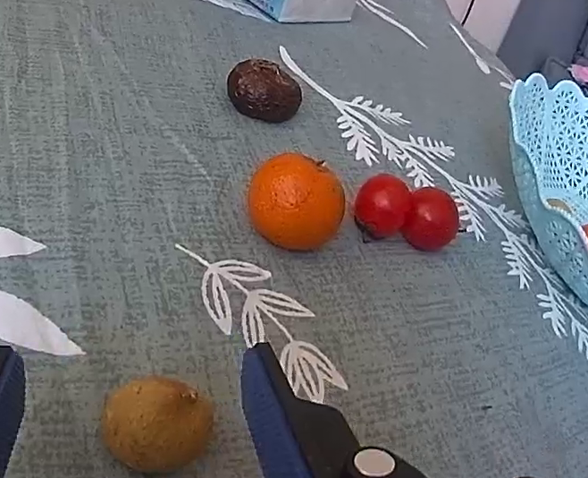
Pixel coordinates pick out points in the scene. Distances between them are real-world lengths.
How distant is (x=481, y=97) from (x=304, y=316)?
32.7 centimetres

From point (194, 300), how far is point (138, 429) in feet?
0.21

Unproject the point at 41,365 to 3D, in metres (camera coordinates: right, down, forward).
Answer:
(-0.070, 0.037, 0.142)

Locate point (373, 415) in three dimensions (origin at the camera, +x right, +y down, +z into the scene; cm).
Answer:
(3.0, 6.0, 18.4)

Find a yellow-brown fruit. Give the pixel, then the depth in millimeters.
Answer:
[157,423], 126 millimeters

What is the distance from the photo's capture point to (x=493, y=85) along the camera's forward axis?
0.48m

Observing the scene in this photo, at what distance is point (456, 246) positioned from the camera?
0.27 m

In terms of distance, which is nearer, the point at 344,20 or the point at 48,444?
the point at 48,444

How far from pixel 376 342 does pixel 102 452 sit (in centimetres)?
11.1

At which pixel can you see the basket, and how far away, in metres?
[586, 200], 0.378 metres

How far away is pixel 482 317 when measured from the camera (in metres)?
0.24

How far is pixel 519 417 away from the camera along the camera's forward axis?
0.21 metres

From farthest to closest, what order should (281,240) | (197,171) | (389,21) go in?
(389,21) > (197,171) > (281,240)

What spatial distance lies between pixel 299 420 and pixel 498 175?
1.007ft

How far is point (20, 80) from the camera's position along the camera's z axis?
0.23 metres

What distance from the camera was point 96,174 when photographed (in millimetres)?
205

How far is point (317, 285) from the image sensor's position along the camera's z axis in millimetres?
215

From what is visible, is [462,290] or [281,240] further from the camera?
[462,290]

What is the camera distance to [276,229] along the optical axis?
20.7 centimetres
